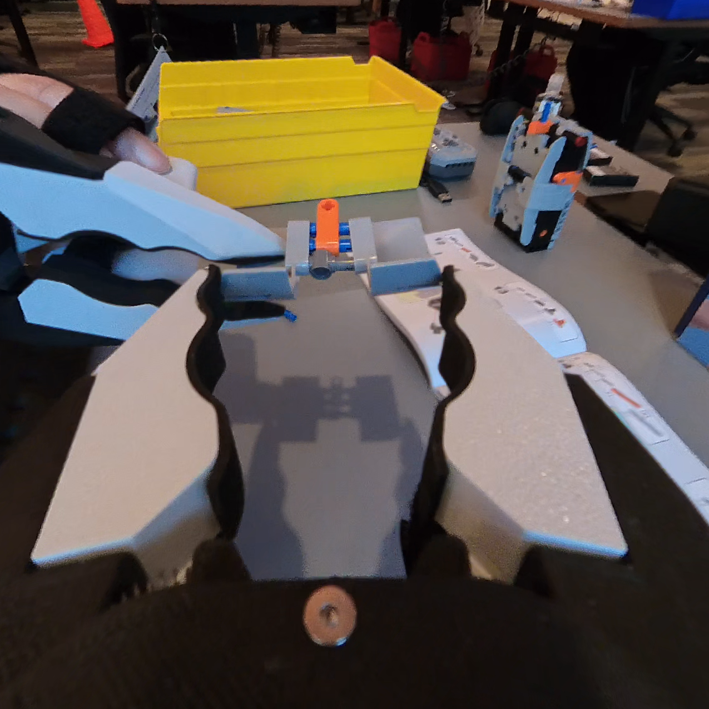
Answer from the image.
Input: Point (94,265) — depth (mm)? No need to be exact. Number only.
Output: 172
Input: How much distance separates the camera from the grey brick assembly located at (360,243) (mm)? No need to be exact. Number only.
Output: 150
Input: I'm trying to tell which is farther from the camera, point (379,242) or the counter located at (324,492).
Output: counter located at (324,492)
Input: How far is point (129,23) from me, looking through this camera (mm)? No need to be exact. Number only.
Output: 1512
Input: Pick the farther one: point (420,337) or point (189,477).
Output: point (420,337)
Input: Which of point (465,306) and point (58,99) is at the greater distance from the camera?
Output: point (58,99)
